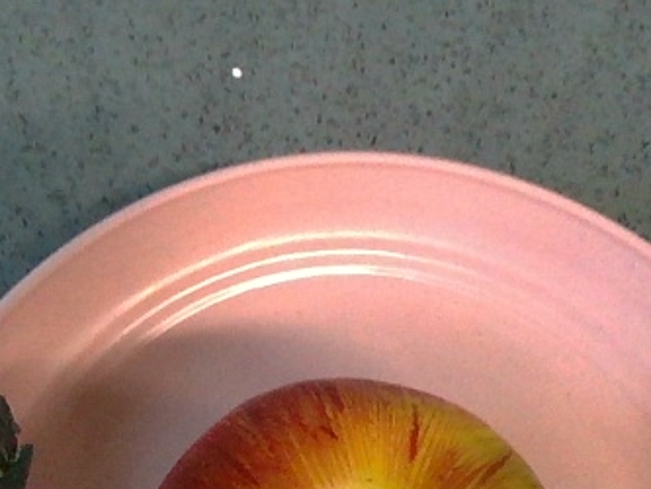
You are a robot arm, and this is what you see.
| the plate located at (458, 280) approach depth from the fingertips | 8.6 cm. |
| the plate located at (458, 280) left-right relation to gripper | Right. |
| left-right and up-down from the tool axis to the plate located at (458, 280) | Right by 4.1 cm; down by 3.6 cm. |
